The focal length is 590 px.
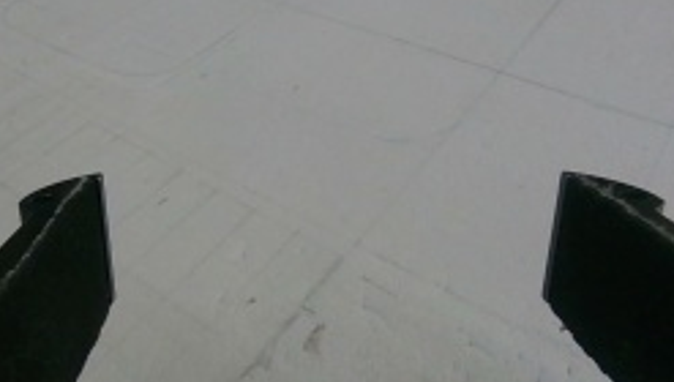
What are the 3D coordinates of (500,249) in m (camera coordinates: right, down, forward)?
(0.054, 0.020, 0.206)

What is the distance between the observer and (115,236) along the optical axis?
0.21m

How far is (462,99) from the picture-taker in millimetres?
267

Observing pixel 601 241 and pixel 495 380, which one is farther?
pixel 495 380

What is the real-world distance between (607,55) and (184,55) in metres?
0.20

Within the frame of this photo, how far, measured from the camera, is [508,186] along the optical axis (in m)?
0.23

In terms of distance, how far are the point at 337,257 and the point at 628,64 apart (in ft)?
0.56

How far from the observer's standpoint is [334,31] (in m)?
0.31

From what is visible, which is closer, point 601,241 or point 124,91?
point 601,241

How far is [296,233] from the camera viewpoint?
21.2 cm

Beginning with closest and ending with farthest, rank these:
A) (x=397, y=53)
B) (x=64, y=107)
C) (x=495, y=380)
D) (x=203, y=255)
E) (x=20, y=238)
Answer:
(x=20, y=238), (x=495, y=380), (x=203, y=255), (x=64, y=107), (x=397, y=53)

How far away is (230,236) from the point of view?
211mm

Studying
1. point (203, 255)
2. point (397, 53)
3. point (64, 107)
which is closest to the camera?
point (203, 255)

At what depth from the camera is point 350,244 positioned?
208 mm

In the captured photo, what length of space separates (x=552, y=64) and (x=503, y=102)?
40mm

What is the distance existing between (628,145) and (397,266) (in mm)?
109

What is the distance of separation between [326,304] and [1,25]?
0.27 m

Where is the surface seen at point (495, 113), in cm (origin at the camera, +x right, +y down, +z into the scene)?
(6.6, -3.3, 25.9)

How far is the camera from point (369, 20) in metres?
0.32

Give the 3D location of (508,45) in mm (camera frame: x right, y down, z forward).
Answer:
(82, -71, 297)

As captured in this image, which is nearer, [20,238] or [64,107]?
[20,238]

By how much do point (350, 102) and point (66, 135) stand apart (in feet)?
0.42

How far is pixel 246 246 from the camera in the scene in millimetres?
208
